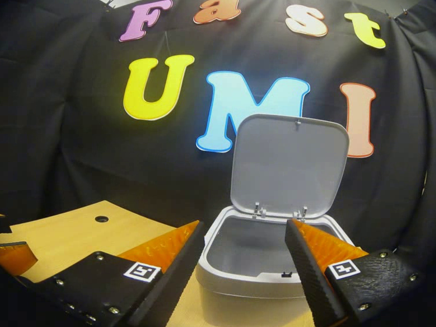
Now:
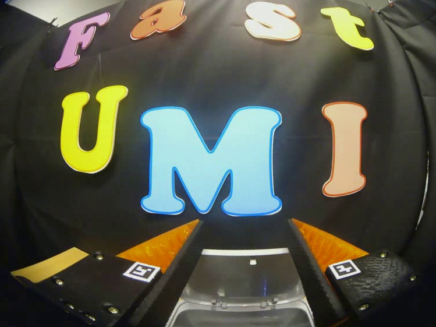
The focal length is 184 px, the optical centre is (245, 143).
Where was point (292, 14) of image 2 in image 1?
[321, 16]
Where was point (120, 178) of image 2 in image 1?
[177, 124]
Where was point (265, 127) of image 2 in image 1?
[297, 92]
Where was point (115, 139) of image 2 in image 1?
[180, 93]
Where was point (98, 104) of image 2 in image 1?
[166, 67]
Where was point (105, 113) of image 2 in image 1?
[173, 74]
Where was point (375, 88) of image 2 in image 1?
[385, 77]
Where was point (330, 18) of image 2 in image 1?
[352, 21]
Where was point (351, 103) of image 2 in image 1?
[362, 85]
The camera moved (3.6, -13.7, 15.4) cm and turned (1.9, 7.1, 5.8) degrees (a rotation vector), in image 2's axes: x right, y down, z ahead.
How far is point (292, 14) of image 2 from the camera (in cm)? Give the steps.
Same point in image 1: (321, 16)
Lens distortion: too large to triangulate
Estimated depth ≈ 49.4 cm
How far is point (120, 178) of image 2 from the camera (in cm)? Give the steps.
Same point in image 1: (177, 124)
Lens distortion: too large to triangulate
Estimated depth ≈ 40.4 cm
